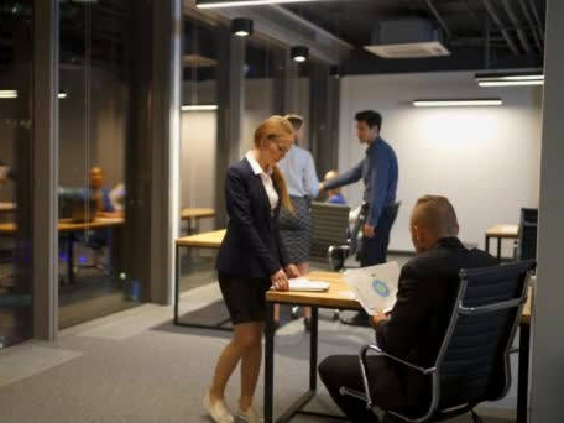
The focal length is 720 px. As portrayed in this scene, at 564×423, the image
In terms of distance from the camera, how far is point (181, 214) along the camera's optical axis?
23.3ft

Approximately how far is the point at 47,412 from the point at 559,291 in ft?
8.50

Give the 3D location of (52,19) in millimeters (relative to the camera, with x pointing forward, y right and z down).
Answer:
(5092, -1639, -1375)

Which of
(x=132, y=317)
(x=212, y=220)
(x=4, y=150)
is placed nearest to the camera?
(x=4, y=150)

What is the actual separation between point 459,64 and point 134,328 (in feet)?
24.6

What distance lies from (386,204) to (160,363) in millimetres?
2256

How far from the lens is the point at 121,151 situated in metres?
6.41

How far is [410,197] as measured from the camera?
1167 cm

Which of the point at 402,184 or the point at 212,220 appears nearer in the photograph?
the point at 212,220

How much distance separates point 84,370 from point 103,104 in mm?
2470

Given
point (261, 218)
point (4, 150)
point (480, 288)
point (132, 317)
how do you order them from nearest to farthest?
point (480, 288), point (261, 218), point (4, 150), point (132, 317)

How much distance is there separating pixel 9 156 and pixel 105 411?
2.10 metres

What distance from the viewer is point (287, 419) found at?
12.1 ft

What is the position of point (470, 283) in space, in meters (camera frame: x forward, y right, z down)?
(2.56, 0.66, 0.25)

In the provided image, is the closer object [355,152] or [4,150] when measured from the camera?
[4,150]

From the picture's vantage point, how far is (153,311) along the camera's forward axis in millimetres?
6420

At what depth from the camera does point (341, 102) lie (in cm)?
1200

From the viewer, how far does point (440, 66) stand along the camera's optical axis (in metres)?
11.4

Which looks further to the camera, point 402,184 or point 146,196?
point 402,184

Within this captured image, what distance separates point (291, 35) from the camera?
9531mm

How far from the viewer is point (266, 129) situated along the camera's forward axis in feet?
11.4

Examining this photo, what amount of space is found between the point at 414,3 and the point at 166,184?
182 inches

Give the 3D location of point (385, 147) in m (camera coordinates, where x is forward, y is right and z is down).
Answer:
(5.77, 0.82, -0.51)
